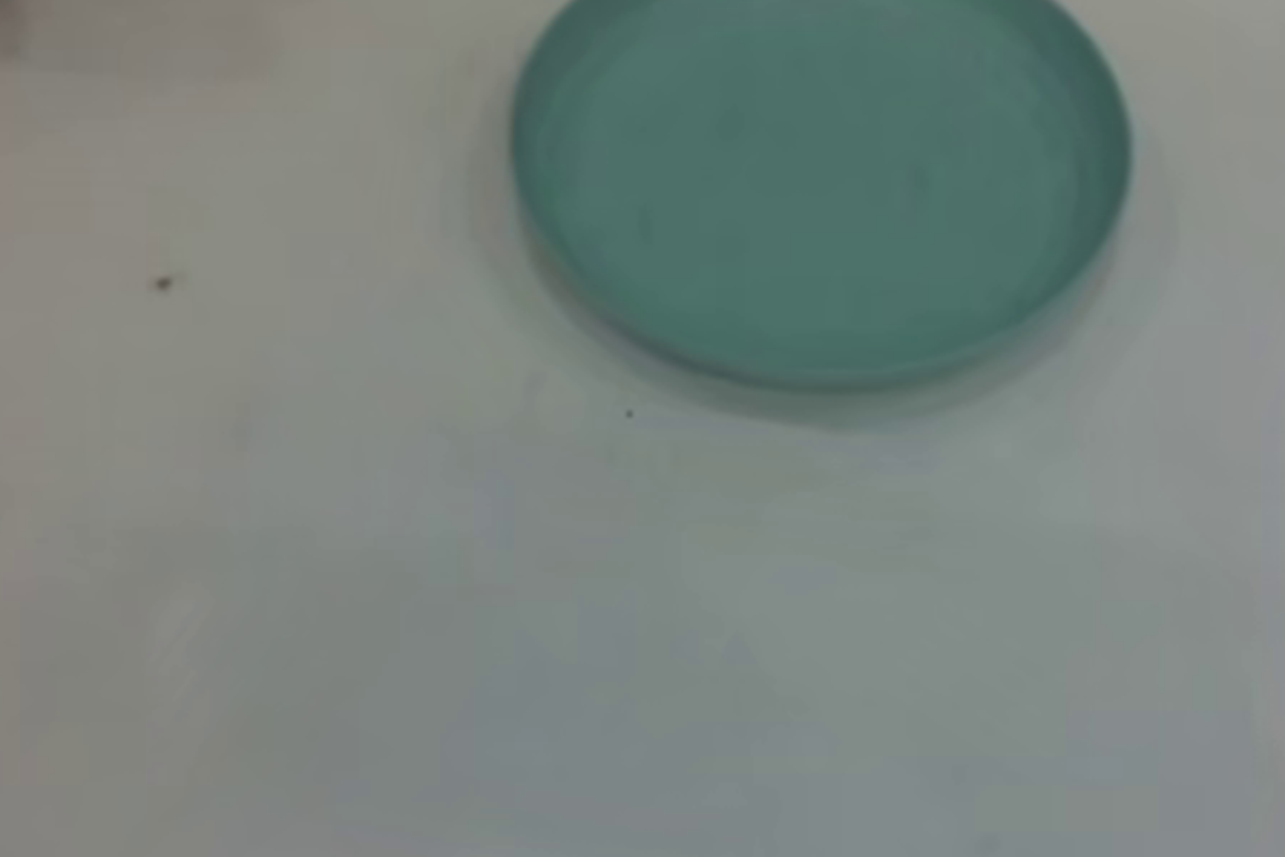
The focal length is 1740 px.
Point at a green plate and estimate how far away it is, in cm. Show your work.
Position in the image: (823, 150)
Edge pixels: (513, 153), (1128, 153)
Size in the image = 1128 - 513 = 615 px
True size ≈ 19.5 cm
Distance = focal length × true size / size in the image = 1740 × 19.5 / 615 = 55.2 cm
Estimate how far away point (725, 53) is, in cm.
59.0
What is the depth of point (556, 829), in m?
0.455
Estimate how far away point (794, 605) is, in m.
0.490
